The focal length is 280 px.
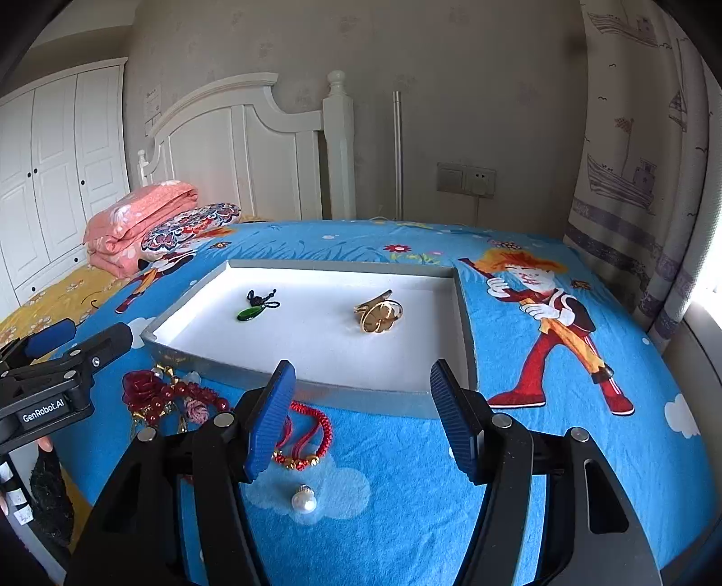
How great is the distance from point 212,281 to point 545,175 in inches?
32.83

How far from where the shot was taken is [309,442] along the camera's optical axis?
160 mm

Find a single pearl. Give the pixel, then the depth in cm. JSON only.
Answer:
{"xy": [303, 499], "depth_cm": 11.8}

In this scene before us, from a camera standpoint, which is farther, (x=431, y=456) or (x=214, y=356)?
(x=214, y=356)

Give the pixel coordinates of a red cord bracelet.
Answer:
(312, 433)

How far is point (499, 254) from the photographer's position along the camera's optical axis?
0.40 metres

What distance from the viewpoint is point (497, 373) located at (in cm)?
20.2

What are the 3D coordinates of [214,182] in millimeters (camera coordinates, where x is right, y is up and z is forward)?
(-668, 519, 1042)

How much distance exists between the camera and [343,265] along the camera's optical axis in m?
0.32

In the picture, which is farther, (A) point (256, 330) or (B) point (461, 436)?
(A) point (256, 330)

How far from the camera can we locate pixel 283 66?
0.72 metres

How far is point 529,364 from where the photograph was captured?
0.21 m

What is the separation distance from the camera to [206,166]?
1016mm

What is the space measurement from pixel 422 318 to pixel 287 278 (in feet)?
0.55

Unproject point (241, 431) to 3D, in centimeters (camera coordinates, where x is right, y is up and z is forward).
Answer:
(-3.6, -3.9, 7.0)

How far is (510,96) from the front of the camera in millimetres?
538

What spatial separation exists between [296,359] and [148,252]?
76.7 cm

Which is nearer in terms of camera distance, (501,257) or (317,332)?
(317,332)

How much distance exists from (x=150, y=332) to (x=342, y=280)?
0.717 ft
